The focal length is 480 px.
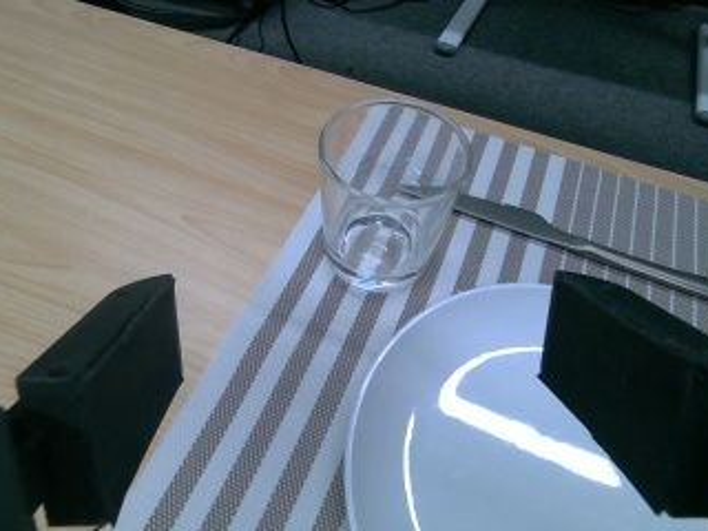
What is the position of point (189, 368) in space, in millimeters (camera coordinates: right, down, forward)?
(-88, 55, 251)

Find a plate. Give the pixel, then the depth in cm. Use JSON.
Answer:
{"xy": [485, 432], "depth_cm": 24.0}

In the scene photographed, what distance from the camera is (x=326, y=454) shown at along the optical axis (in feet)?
0.76

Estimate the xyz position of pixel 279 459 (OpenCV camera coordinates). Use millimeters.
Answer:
(-36, 93, 229)

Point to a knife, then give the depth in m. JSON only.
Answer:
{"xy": [618, 259], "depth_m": 0.306}

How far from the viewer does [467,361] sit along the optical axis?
10.12 inches

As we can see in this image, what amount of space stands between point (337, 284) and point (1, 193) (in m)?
0.23

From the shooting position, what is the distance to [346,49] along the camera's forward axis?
154.4 centimetres

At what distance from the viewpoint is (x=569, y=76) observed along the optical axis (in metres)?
1.53

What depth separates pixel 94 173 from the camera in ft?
1.05

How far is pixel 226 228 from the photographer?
0.30 metres

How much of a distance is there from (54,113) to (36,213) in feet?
0.33

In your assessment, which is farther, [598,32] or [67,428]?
[598,32]

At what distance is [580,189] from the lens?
0.34m

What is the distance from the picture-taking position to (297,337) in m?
0.27

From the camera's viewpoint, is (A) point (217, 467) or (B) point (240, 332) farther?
(B) point (240, 332)

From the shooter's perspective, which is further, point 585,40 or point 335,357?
point 585,40

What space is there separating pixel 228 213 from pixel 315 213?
56 millimetres

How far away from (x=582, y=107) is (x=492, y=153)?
129.0cm
